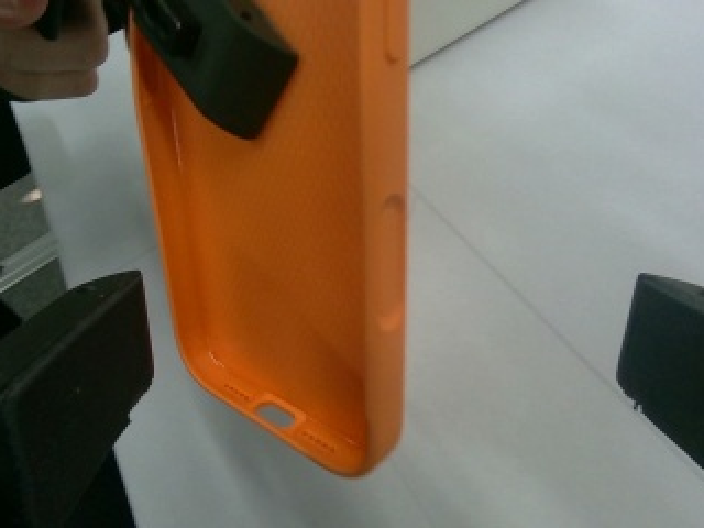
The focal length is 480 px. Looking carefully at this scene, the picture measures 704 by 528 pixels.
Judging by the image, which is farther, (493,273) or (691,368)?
(493,273)

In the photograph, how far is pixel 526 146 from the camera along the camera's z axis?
271mm

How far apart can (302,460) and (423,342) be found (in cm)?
7.6

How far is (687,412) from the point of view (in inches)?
2.94

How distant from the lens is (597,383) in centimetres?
20.2

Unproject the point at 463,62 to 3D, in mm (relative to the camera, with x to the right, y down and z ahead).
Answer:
(72, -131, 313)

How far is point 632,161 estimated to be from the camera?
0.253 m

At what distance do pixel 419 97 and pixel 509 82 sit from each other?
0.055 metres

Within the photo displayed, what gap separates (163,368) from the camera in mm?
244

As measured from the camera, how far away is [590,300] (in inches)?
8.68

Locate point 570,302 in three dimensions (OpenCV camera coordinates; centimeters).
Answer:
(10.0, 1.8, 22.2)

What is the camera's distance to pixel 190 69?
0.096 meters

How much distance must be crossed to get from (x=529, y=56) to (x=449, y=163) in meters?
0.099

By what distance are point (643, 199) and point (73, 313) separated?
0.840 ft

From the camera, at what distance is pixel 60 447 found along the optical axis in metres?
0.061

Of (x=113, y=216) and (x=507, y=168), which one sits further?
(x=113, y=216)

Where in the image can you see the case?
(280, 240)

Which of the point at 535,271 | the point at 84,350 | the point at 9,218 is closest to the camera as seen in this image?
the point at 84,350
